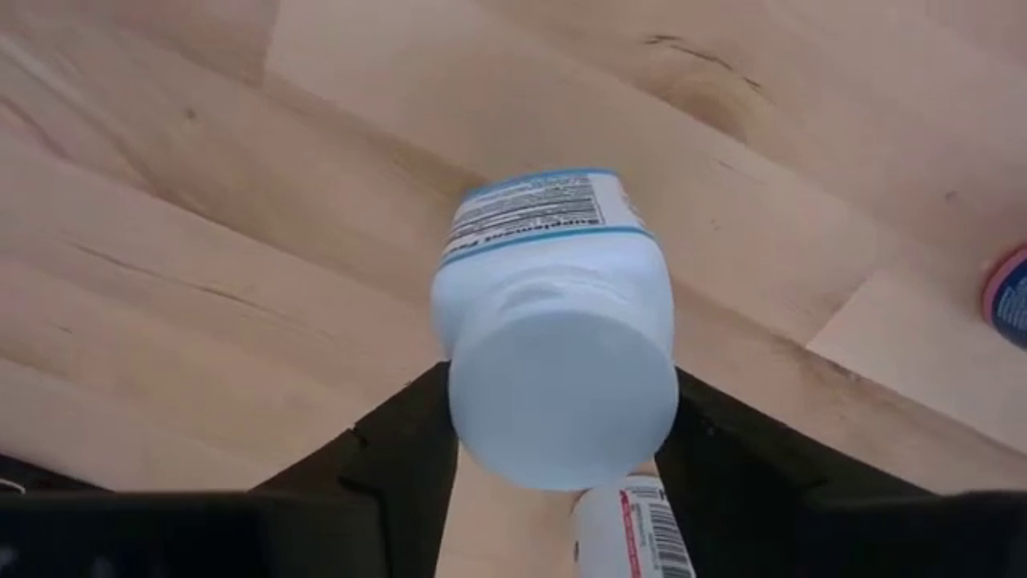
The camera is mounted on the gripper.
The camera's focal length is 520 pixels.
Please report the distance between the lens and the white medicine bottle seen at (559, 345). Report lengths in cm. The camera is 8.4 centimeters from the white medicine bottle seen at (559, 345).
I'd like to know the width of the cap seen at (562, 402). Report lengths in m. I'd say 0.037 meters.
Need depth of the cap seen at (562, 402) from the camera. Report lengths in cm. Depth: 8.6 centimeters.
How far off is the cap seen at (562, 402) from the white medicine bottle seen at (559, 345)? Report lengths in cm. Around 1.0 centimeters, point to point.
